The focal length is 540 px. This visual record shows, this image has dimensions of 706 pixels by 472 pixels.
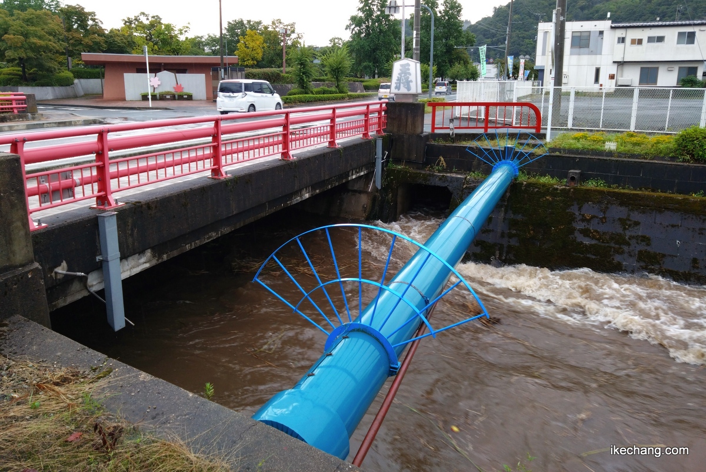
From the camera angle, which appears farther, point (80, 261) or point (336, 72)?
point (336, 72)

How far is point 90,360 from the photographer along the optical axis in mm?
3787

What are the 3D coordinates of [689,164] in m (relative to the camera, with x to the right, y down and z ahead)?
(6.63, -1.40, 10.55)

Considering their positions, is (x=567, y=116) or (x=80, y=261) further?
(x=567, y=116)

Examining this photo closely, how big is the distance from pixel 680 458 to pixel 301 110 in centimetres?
773

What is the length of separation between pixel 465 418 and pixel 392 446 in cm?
102

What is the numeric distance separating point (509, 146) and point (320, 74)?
4890 cm

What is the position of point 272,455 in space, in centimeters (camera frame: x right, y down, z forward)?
(-42, 113, 278)

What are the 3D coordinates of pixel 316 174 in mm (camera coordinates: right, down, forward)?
(-709, -1191, 10336)

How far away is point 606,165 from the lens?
11.3 metres

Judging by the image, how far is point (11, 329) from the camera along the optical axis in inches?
163

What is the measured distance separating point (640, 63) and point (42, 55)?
48.1 meters

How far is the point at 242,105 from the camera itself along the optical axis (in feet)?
78.7

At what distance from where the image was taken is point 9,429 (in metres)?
2.88

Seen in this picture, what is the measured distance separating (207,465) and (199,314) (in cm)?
560

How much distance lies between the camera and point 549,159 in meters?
12.0

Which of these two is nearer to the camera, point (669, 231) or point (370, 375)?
point (370, 375)

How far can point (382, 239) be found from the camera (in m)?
12.8

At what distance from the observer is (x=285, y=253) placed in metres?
11.0

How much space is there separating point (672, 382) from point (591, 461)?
8.08 feet

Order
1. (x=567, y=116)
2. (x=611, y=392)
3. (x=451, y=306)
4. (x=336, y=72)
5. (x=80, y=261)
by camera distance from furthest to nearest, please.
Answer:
(x=336, y=72), (x=567, y=116), (x=451, y=306), (x=611, y=392), (x=80, y=261)

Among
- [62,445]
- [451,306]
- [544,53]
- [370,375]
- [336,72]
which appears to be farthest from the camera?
[544,53]

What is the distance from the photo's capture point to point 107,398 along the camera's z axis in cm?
332
